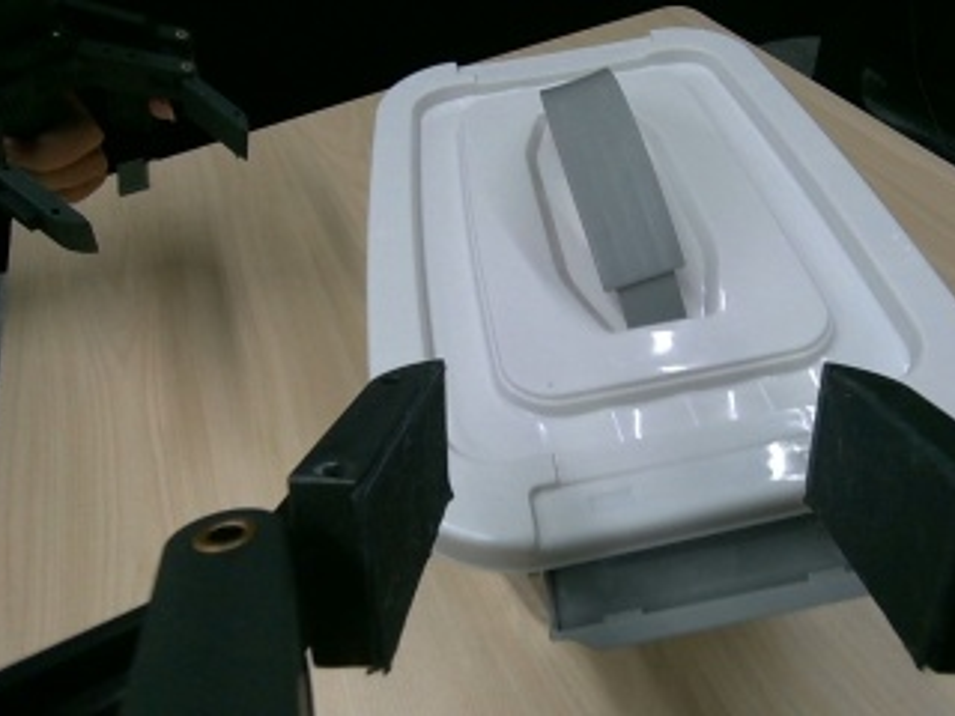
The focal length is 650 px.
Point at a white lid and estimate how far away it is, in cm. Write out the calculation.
Pixel: (652, 269)
Endpoints: (371, 344), (899, 228)
Apparent size = √((899 - 371)² + (344 - 228)²) = 541 px
Real size ≈ 16.7 cm
Distance = focal length × real size / apparent size = 650 × 16.7 / 541 = 20.1 cm
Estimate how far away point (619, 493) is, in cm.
15.5
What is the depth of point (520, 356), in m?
0.183
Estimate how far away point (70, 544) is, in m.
0.303
